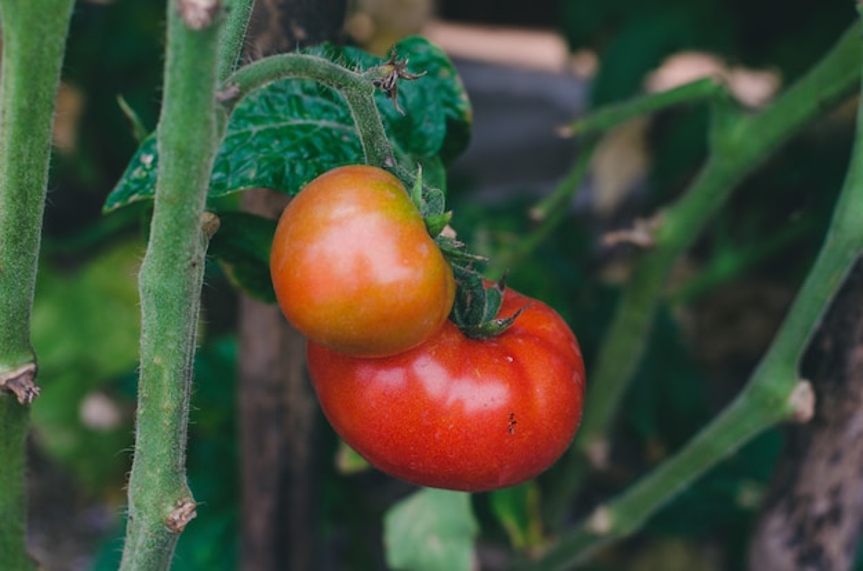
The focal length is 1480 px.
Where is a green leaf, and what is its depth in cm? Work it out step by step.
Pixel: (324, 128)
Edges: (109, 195), (465, 93)
Apparent size = √((465 - 109)² + (195 - 93)²) = 370 px
True size ≈ 11.3 cm
Depth = focal length × true size / apparent size = 1480 × 11.3 / 370 = 45.2 cm
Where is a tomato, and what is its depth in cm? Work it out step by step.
Pixel: (462, 403)
Edges: (327, 417), (583, 386)
Apparent size = √((583 - 327)² + (417 - 386)²) = 258 px
True size ≈ 7.1 cm
Depth = focal length × true size / apparent size = 1480 × 7.1 / 258 = 40.7 cm
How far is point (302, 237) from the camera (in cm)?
37.2
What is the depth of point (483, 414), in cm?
40.0
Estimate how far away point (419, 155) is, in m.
0.47
